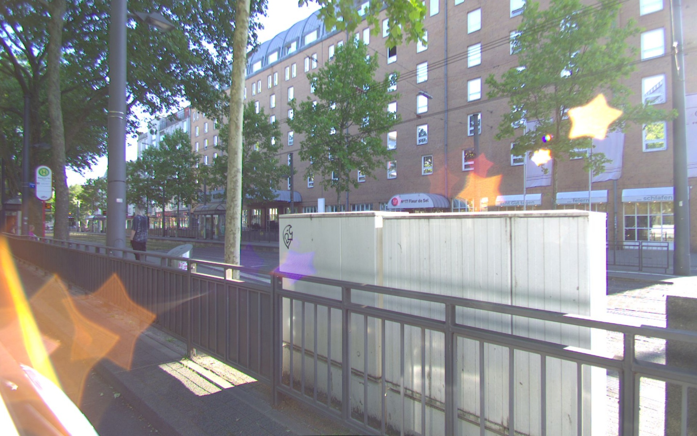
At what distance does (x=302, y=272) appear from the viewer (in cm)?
1251

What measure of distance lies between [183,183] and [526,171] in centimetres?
3352

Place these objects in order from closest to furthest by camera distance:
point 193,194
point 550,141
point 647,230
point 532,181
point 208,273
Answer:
point 208,273
point 550,141
point 532,181
point 647,230
point 193,194

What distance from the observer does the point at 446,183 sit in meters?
30.9

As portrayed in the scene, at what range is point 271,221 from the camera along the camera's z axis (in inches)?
1915

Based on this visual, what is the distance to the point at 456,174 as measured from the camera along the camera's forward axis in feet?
99.6

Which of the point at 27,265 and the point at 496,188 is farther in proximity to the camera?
the point at 496,188

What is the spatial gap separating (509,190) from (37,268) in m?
27.5

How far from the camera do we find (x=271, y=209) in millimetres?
48689

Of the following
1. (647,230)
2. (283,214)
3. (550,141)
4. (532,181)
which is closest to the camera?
(283,214)

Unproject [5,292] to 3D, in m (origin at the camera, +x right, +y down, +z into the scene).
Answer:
(-7.68, 1.67, 8.25)

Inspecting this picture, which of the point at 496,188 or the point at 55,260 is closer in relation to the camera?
the point at 55,260

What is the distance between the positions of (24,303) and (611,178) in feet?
78.9

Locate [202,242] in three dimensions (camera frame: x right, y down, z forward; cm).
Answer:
(-1200, 211, 3093)

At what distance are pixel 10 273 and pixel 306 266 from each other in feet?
29.8

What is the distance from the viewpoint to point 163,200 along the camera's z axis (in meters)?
42.7

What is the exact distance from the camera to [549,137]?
549 inches

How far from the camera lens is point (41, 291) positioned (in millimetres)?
7515

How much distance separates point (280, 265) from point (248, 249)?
31.1ft

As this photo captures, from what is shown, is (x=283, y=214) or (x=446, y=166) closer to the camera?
(x=283, y=214)

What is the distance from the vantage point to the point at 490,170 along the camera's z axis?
28.4 meters

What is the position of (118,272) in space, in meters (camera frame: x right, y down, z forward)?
(-3.25, 0.78, 5.23)

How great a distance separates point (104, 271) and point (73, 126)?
2049cm
